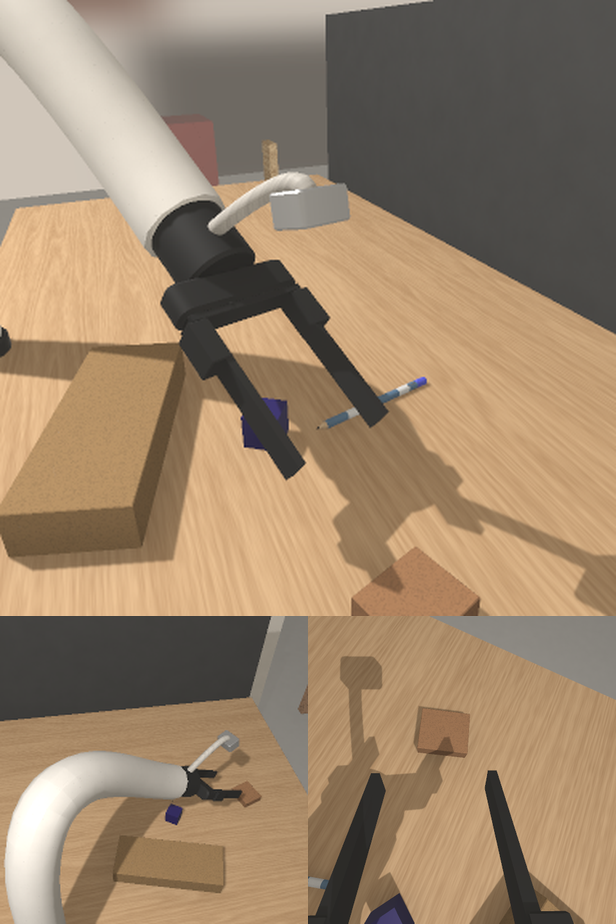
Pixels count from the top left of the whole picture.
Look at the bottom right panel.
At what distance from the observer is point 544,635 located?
51.61 inches

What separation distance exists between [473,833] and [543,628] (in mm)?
1574

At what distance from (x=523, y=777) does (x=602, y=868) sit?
14.8 cm

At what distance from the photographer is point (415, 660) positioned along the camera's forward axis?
0.283 meters

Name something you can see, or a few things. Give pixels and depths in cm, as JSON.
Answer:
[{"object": "box", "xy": [443, 732], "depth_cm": 24.2}]

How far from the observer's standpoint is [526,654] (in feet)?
4.098

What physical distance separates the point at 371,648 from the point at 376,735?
5.58 inches

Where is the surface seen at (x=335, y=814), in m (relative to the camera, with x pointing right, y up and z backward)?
(-0.153, -0.054, -0.215)

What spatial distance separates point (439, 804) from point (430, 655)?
227mm

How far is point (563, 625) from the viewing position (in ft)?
4.456

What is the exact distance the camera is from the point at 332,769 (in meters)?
0.226

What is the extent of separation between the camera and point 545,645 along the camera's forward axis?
50.82 inches

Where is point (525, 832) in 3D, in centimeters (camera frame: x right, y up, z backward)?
(8.0, -8.0, -25.2)

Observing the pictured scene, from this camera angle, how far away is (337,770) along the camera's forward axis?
0.744 feet

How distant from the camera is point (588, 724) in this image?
12.14 inches
